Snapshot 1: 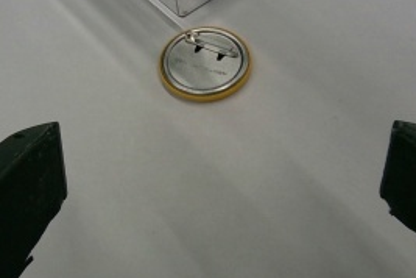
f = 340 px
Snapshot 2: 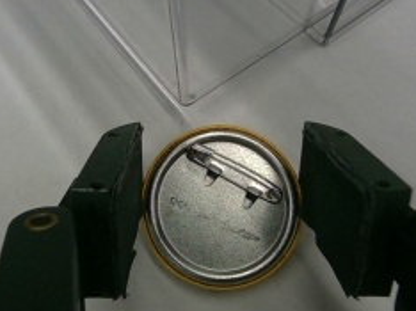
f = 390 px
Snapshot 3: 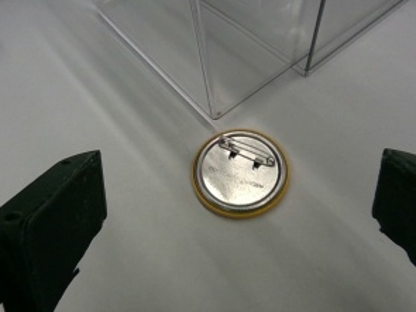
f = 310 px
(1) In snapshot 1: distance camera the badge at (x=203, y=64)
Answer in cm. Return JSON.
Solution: {"value_cm": 16.3}
